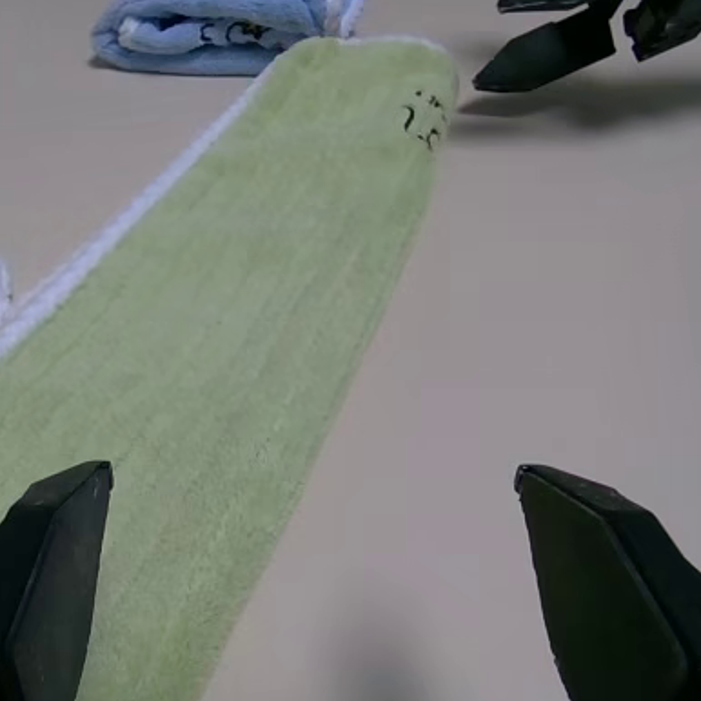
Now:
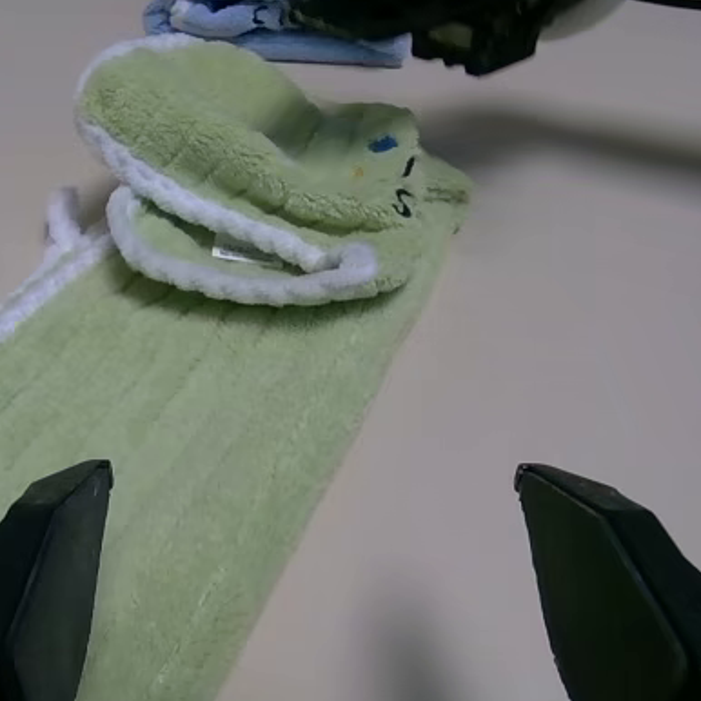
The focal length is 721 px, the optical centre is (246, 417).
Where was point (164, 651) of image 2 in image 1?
[154, 656]
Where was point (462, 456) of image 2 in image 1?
[433, 449]
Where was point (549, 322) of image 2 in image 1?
[512, 313]
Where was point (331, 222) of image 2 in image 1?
moved
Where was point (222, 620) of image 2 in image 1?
[209, 623]
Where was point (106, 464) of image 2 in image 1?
on the gripper
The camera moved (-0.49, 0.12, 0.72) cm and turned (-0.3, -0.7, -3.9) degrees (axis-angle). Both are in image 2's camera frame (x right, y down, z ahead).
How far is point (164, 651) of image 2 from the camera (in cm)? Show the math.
In image 1: (154, 656)
Lens distortion: small
Without the rotation = (154, 656) rotated by (0.3, 0.7, 3.9) degrees = (147, 645)
Disparity in x = 147 - 164 = -17 px
Pixels from centre = 147 - 246 = -99 px
Depth = (focal length × move right - pixels from centre × move ahead) / disparity = (721 × (-0.49) - (-99) × 0.72) / (-17) = (-353.29 - (-71.28)) / (-17) = -282.01 / (-17) = 16.6 cm
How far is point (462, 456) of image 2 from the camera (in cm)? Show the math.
In image 1: (433, 449)
Lens distortion: small
Without the rotation = (433, 449) rotated by (0.3, 0.7, 3.9) degrees = (440, 458)
Disparity in x = 440 - 462 = -22 px
Pixels from centre = 440 - 246 = 194 px
Depth = (focal length × move right - pixels from centre × move ahead) / disparity = (721 × (-0.49) - 194 × 0.72) / (-22) = (-353.29 - 139.68) / (-22) = -492.97 / (-22) = 22.4 cm
